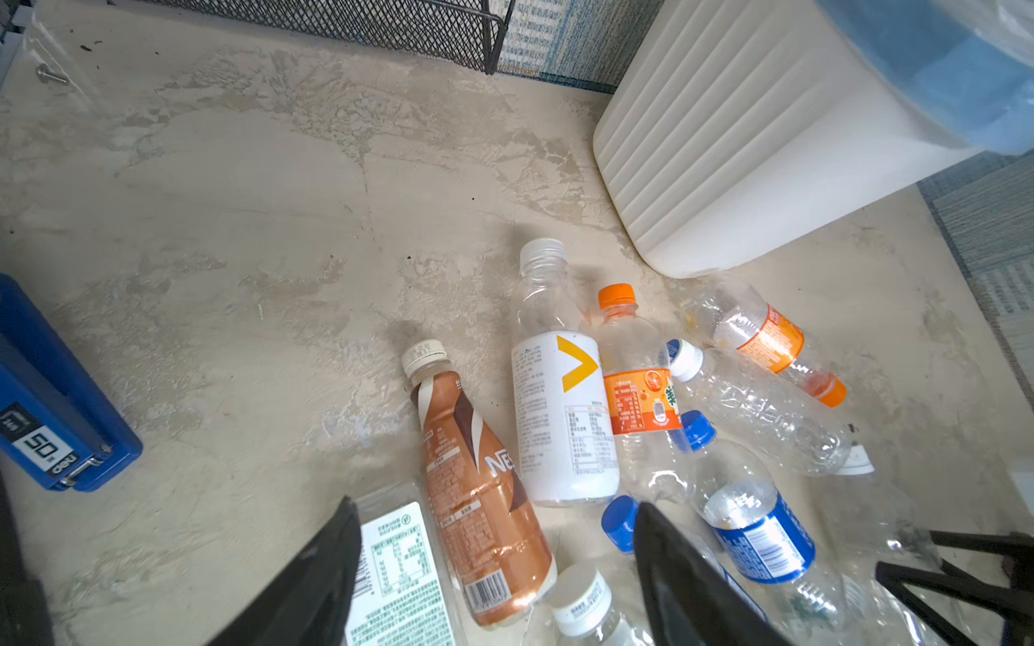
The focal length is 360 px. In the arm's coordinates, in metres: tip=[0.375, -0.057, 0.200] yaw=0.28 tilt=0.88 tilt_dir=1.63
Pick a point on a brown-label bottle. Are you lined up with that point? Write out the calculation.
Brown-label bottle: pixel (481, 486)
Going straight down, the gripper lands at: (433, 491)
Gap right in the image ~ 0.027 m
Gap up in the image ~ 0.003 m
Image right, in the arm's axes = (cos(yaw), sin(yaw)) = (cos(0.28), sin(0.28)) = (0.961, 0.276)
Image up, in the arm's axes = (-sin(yaw), cos(yaw)) = (-0.276, 0.961)
Move = gap right * image right + gap up * image up = 0.027 * (0.961, 0.276) + 0.003 * (-0.276, 0.961) = (0.025, 0.010) m
Goal = tip + move = (0.375, -0.057) + (0.025, 0.010) = (0.400, -0.047) m
Distance to move = sqrt(0.025**2 + 0.010**2) = 0.027 m
Lined up (within 0.02 m)? 0.027 >= 0.02, so no
